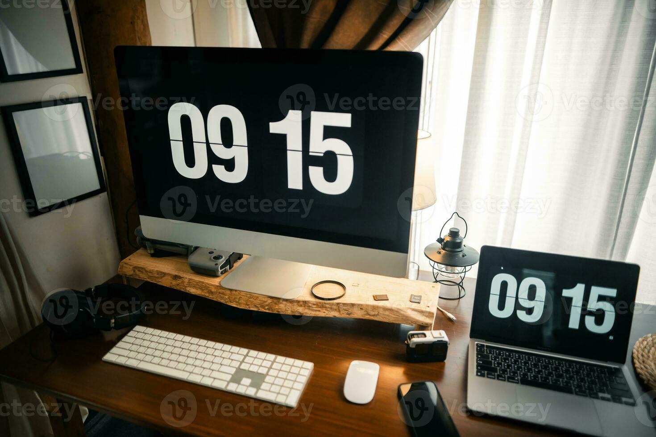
Would a 1000 millimeters slot accommodate the computer monitor at (275, 156) widthwise?
a. Yes
b. No
a

From end to end, how long is the laptop keyboard at (553, 374)?
a. 792 millimeters
b. 280 millimeters
c. 471 millimeters
d. 166 millimeters
b

Depth-wise, which is further back, the white keyboard at (213, 365) or the table lamp at (421, 188)?
a. the table lamp
b. the white keyboard
a

Nearer to camera: the laptop keyboard at (553, 374), or the over-ear headphone at (93, 308)?
a. the laptop keyboard
b. the over-ear headphone
a

Okay, and how long is the over-ear headphone at (93, 308)?
a. 207 millimeters
b. 701 millimeters
c. 113 millimeters
d. 381 millimeters
a

